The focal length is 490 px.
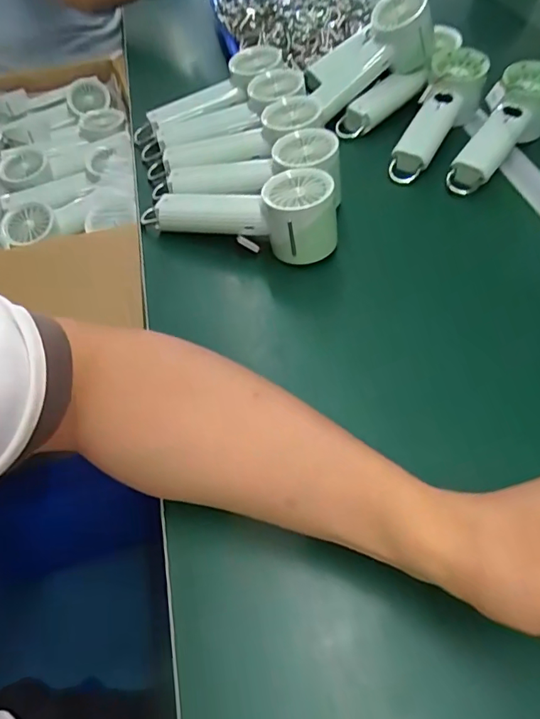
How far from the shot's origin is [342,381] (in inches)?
17.33

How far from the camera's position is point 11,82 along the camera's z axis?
0.801 metres

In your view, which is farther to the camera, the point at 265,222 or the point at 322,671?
the point at 265,222

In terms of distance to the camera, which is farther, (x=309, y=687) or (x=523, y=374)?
(x=523, y=374)

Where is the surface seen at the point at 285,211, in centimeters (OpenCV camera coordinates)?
(1.3, -12.2, 40.5)

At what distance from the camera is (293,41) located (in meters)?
0.643

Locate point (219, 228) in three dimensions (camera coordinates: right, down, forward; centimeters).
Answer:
(-4.7, -12.3, 46.0)

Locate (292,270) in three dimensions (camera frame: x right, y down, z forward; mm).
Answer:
(21, -82, 451)

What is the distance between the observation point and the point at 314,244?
1.422 ft

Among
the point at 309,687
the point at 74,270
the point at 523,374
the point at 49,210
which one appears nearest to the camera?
the point at 309,687

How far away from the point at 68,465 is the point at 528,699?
815 millimetres

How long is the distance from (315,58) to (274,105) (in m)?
0.159

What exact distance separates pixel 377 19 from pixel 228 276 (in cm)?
36.2

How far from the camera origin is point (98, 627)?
40.13 inches

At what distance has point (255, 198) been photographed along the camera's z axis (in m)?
0.446

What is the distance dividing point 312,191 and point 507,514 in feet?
0.982

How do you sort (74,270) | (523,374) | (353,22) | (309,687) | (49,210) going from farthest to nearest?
(353,22) > (49,210) > (74,270) > (523,374) > (309,687)

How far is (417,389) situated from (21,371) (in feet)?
1.088

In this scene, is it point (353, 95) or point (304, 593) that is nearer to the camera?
point (304, 593)

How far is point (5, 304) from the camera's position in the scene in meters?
0.291

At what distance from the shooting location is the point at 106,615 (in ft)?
3.359

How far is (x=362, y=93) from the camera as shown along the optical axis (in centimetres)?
58.2

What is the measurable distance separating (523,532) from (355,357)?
233 millimetres
